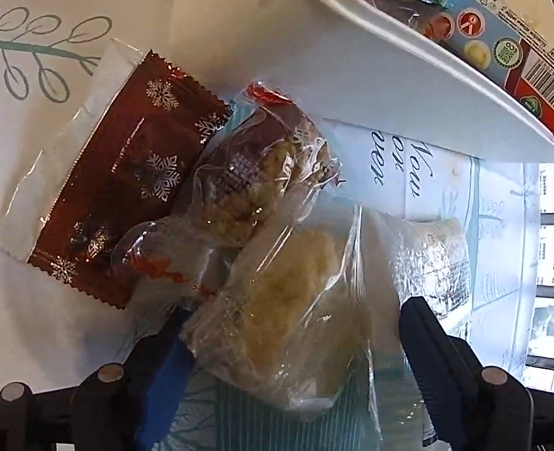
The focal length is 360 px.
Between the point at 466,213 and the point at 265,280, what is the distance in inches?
8.57

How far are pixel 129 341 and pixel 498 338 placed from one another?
0.350 m

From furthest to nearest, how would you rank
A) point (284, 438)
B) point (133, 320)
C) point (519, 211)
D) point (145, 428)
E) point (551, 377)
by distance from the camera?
point (551, 377) → point (519, 211) → point (284, 438) → point (133, 320) → point (145, 428)

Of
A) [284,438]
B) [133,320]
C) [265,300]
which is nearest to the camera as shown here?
[265,300]

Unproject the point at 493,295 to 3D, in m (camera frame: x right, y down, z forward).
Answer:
(0.204, 0.069, 0.294)

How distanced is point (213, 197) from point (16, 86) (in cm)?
8.0

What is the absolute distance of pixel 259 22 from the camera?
2.88 inches

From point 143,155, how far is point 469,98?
107mm

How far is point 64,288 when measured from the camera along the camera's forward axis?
0.342 feet

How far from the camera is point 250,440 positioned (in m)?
0.145

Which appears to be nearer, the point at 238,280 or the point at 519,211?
the point at 238,280

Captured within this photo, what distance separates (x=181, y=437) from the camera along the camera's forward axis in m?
0.127

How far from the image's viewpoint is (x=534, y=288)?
0.386 metres

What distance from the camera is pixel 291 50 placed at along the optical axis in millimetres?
82

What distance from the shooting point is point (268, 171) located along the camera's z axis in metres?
0.105

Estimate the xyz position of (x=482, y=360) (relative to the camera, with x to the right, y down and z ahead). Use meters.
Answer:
(0.194, 0.132, 0.288)

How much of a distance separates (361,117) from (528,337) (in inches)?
16.95

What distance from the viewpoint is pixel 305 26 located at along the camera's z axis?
68 mm

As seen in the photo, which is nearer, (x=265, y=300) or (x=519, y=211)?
(x=265, y=300)

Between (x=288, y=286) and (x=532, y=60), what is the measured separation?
0.164m

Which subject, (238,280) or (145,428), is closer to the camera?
(145,428)

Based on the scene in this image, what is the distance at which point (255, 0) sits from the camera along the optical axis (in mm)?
67

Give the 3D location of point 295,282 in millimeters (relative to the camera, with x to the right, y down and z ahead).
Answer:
(5, 15, 95)
